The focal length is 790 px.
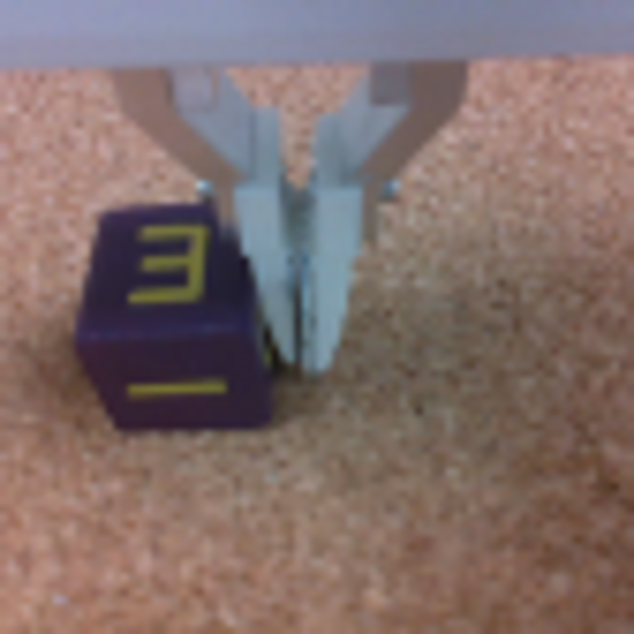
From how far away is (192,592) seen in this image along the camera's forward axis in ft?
0.50

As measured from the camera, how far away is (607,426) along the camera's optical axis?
17.1 centimetres

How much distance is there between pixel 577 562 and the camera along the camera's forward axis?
0.15 metres

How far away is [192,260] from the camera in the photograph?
16.5 cm

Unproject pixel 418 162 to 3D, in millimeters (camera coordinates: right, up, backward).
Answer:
(27, 44, -226)

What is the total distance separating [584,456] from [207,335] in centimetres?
8.2

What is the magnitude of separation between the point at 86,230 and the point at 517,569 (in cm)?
13.9

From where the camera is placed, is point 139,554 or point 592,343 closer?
point 139,554

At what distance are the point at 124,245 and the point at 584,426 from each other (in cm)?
10.6

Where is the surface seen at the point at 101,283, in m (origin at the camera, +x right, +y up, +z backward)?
(-0.046, 0.007, -0.164)

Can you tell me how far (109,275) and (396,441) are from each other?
0.07m

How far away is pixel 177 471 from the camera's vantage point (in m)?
0.17

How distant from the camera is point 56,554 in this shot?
16.0 centimetres

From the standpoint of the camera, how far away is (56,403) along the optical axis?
18.2 centimetres

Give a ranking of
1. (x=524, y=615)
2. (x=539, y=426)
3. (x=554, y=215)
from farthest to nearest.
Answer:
1. (x=554, y=215)
2. (x=539, y=426)
3. (x=524, y=615)

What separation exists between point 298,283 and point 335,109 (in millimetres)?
85

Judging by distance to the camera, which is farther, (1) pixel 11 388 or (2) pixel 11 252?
(2) pixel 11 252

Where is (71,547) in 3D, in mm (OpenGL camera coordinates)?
(-51, -46, -161)

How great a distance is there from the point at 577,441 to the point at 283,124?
5.04 inches

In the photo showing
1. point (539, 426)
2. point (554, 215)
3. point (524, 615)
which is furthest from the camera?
point (554, 215)

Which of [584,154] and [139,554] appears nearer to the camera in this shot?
[139,554]

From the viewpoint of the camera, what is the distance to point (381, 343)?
0.614ft

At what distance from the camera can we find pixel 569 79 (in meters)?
0.25
